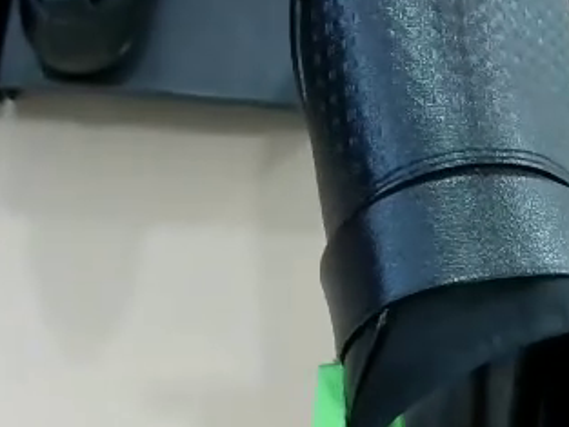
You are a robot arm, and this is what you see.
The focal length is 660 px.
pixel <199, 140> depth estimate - 45.1 cm.
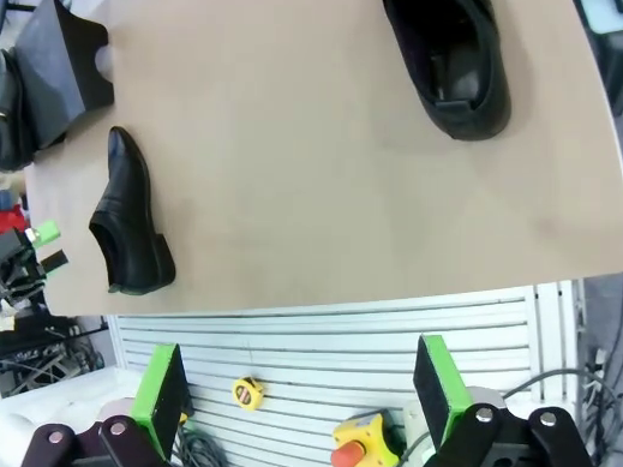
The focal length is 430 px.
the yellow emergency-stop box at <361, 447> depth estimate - 56.1 cm.
